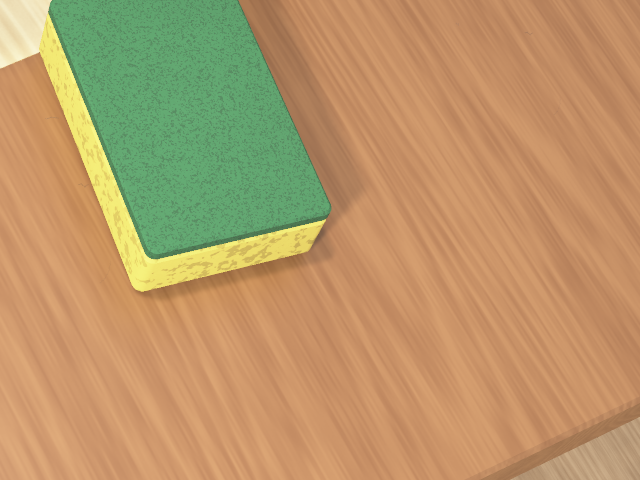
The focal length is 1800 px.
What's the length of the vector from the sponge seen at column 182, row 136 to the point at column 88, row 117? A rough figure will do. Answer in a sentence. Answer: The straight-line distance between the sponge seen at column 182, row 136 and the point at column 88, row 117 is 3 cm.
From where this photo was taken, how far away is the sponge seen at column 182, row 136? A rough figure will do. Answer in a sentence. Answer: In this image, the depth of the sponge seen at column 182, row 136 is roughly 65 cm.
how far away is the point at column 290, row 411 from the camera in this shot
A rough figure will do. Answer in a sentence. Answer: Along the camera's viewing axis, the point at column 290, row 411 is 64 cm out.
